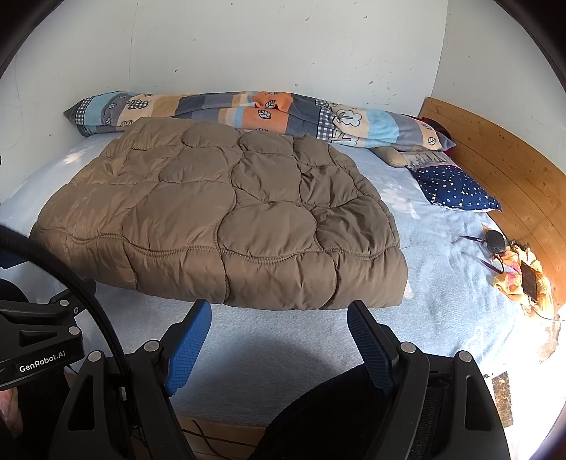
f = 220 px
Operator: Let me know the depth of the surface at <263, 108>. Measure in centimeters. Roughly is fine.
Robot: 71 centimeters
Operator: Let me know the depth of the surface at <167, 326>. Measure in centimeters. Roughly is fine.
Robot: 20 centimeters
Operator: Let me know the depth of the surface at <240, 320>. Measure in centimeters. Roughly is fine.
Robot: 22 centimeters
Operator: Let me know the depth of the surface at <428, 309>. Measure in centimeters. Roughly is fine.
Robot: 26 centimeters
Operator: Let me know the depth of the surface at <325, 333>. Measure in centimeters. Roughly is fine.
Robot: 22 centimeters
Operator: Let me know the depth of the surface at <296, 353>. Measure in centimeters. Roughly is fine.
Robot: 21 centimeters
